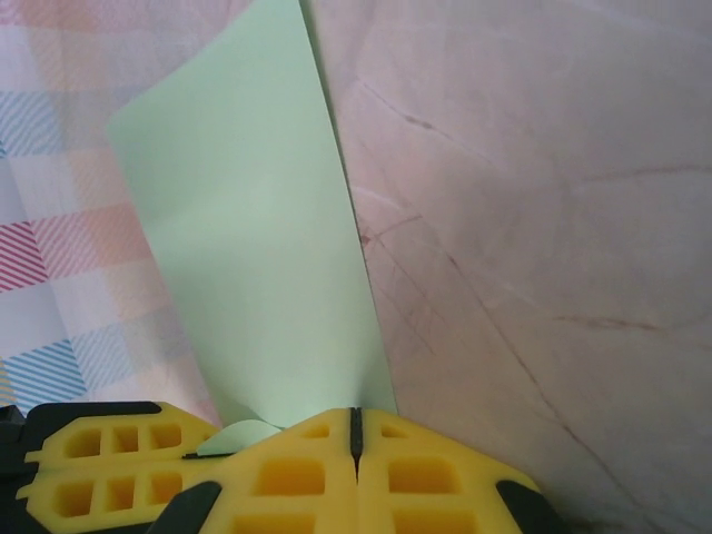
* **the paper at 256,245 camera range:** 11 centimeters
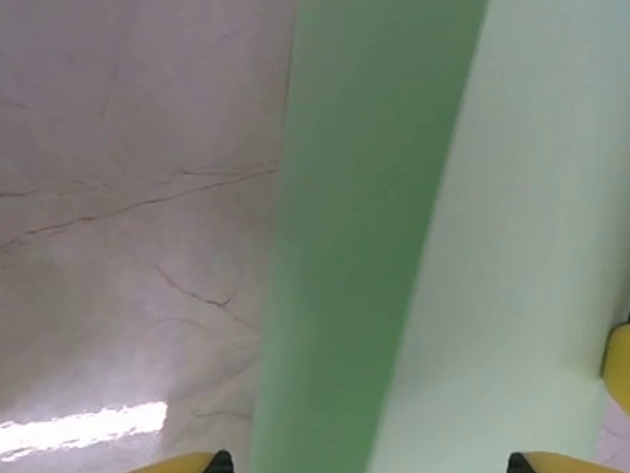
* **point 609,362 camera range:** 15 centimeters
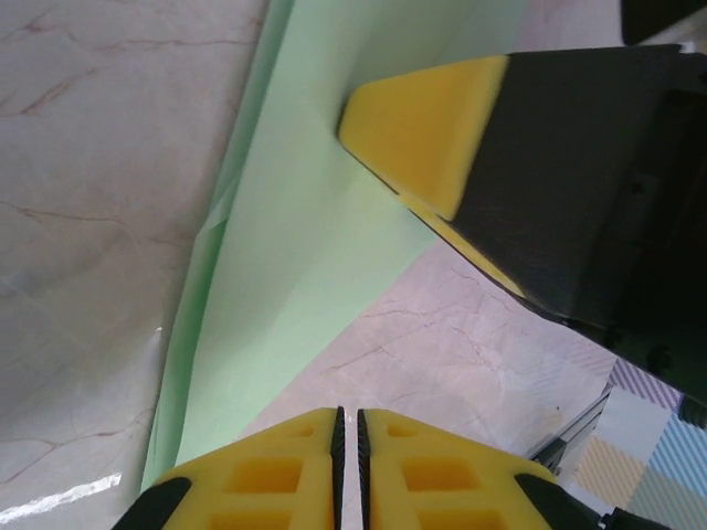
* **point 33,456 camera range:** 9 centimeters
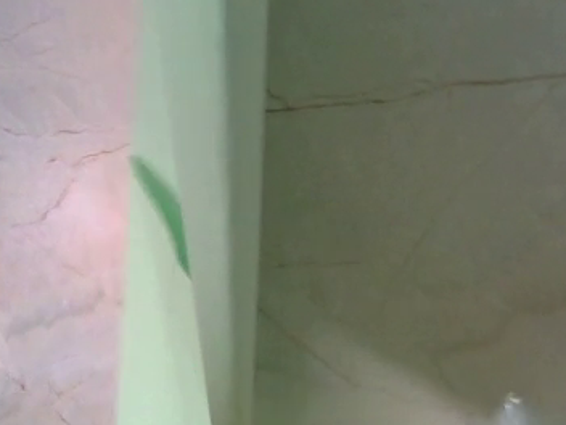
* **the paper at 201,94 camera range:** 12 centimeters
